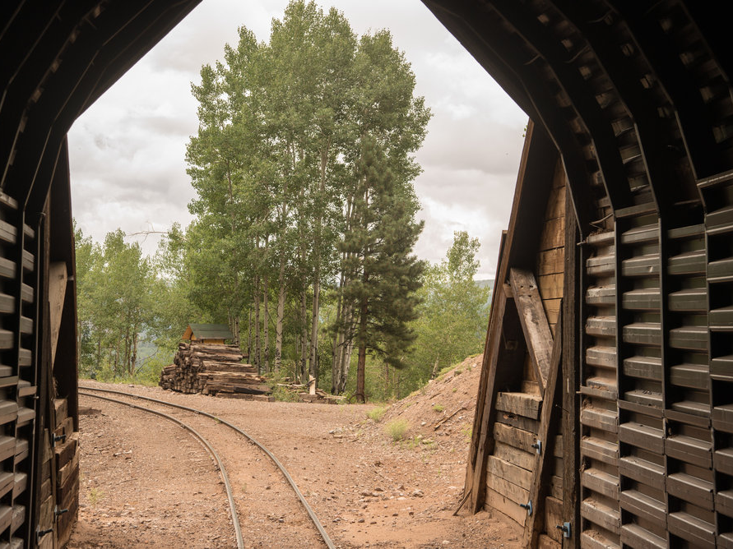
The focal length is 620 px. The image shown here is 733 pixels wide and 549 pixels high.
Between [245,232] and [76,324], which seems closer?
[76,324]

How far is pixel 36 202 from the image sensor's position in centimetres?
500

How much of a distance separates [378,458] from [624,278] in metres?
9.68

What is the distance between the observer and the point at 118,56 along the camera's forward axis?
506 centimetres

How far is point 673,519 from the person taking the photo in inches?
162

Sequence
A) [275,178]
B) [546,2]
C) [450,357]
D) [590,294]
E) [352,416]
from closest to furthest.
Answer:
[546,2], [590,294], [352,416], [275,178], [450,357]

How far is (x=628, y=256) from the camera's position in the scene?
4964 millimetres

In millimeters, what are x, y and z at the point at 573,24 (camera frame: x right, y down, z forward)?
(1425, -1721, 4200)

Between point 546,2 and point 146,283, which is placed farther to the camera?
point 146,283

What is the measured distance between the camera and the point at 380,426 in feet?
54.8

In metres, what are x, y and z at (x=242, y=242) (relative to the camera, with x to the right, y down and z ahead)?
(-6.44, -1.68, 32.15)

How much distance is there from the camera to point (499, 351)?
25.7 feet

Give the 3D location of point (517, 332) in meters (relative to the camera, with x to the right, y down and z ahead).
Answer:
(1.91, 0.73, 7.76)

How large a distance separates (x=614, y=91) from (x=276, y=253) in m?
28.6

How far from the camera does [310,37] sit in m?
32.7

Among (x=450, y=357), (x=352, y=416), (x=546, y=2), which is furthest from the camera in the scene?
(x=450, y=357)

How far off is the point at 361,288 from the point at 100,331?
33.3m

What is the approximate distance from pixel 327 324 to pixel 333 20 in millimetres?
16381

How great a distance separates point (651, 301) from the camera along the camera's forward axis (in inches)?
181

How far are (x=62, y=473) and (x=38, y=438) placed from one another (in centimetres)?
177

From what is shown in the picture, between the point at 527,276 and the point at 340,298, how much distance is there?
2510 cm

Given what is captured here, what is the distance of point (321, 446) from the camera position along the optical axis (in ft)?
49.0

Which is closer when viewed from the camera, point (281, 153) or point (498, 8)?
point (498, 8)
